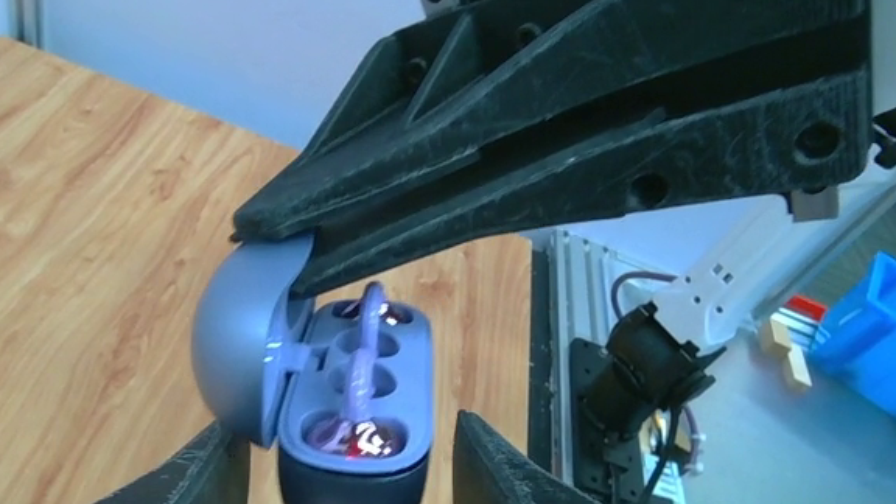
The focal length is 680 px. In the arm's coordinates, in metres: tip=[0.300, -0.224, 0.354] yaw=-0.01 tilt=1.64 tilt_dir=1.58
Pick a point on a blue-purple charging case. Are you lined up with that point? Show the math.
Blue-purple charging case: at (269, 344)
Spot straight below the gripper: (351, 421)
Error right in the image ≈ -0.024 m
Error up in the image ≈ -0.016 m, after correcting for the viewing angle (in raw pixels, the point is above the landing spot)
Image right, in the arm's axes = (cos(yaw), sin(yaw)) = (cos(-0.01), sin(-0.01)) = (1.000, -0.010)
Image up, in the arm's axes = (-sin(yaw), cos(yaw)) = (0.010, 1.000)
Move = error right × image right + error up × image up = -0.024 × (1.000, -0.010) + (-0.016) × (0.010, 1.000) = (-0.024, -0.016) m
New position = tip + move = (0.300, -0.224) + (-0.024, -0.016) = (0.276, -0.240) m
Distance to move = √((-0.024)² + (-0.016)²) = 0.029 m
Lined up (within 0.02 m)? 0.029 ≥ 0.02, so no
